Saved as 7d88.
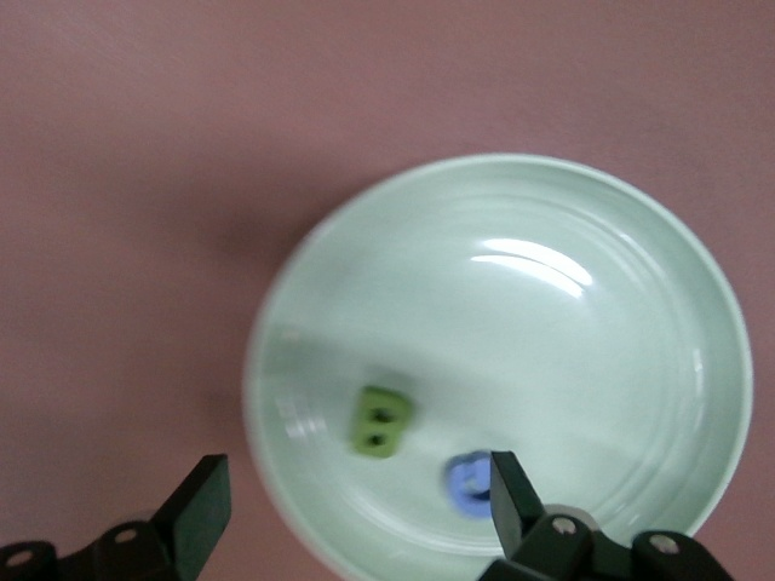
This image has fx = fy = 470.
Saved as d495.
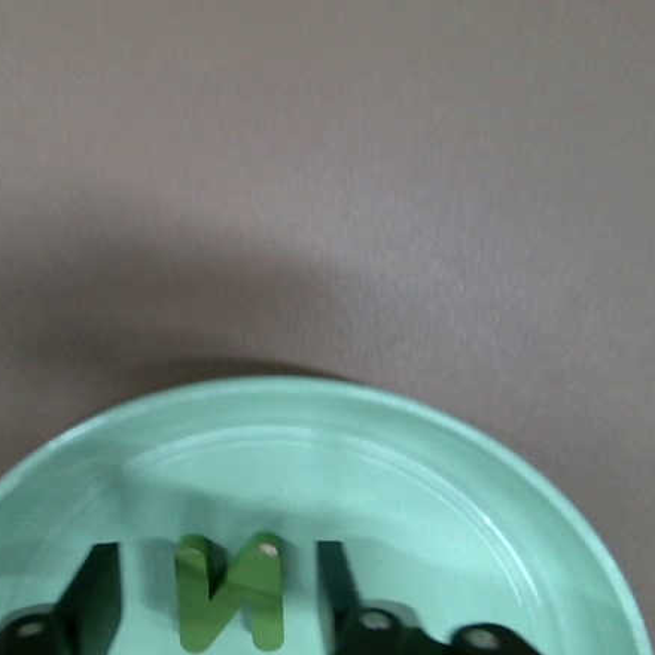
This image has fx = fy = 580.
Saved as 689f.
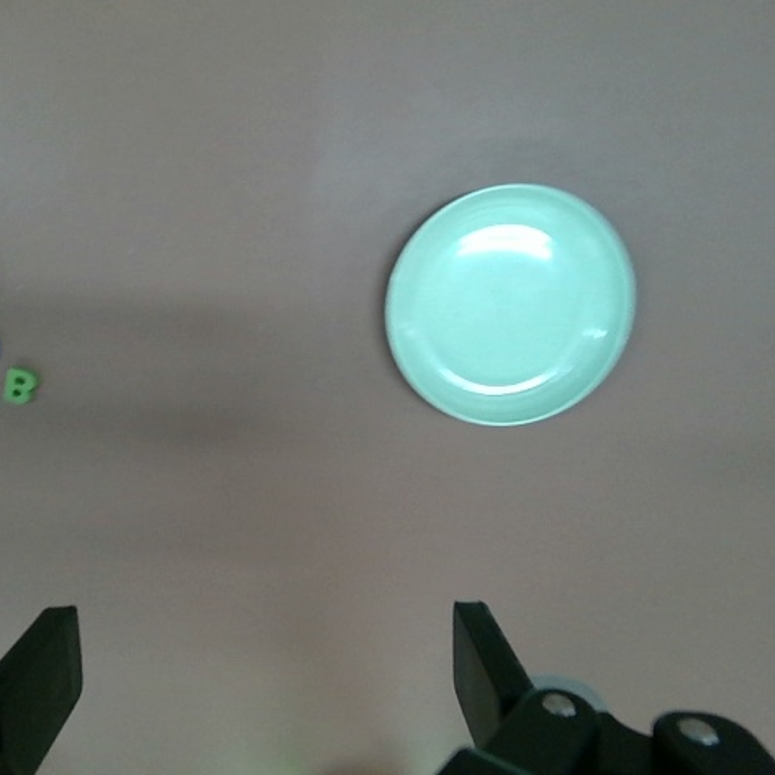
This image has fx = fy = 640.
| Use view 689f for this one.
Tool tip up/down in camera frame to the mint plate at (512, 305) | up |
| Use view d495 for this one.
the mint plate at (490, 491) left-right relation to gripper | right |
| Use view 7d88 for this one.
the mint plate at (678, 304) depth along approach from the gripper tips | 3 centimeters |
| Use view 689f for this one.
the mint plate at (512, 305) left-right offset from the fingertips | 19 centimeters to the right |
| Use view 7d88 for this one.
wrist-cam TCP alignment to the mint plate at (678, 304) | 13 centimeters to the right / 5 centimeters up |
